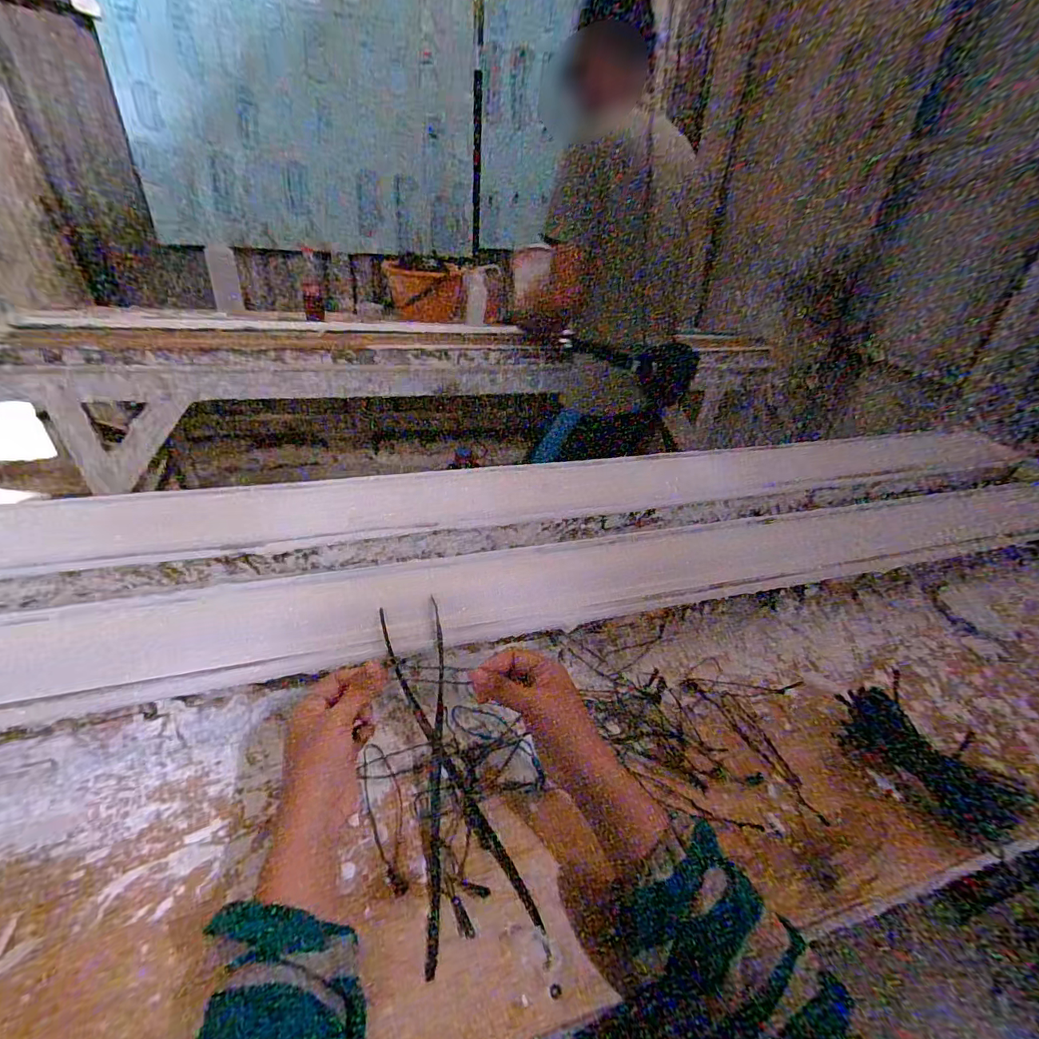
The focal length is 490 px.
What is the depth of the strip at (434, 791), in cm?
42.4
